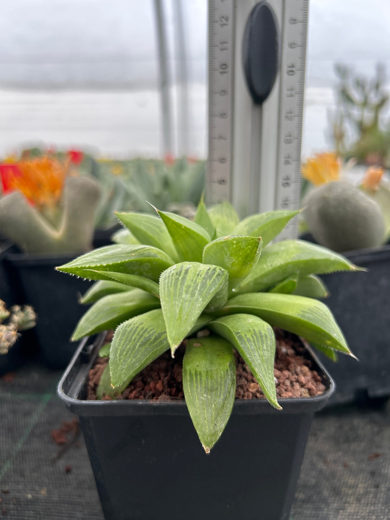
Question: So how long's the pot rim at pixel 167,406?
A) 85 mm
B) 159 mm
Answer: A

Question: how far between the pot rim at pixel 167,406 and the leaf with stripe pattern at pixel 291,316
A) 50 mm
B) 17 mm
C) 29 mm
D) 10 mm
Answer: A

